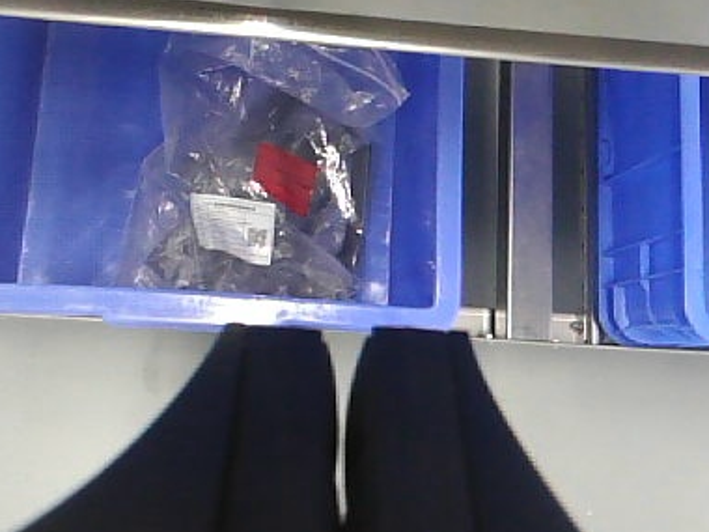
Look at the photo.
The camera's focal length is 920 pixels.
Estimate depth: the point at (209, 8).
approx. 0.312 meters
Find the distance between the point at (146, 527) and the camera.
approx. 0.079 meters
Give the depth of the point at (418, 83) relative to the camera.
approx. 0.744 meters
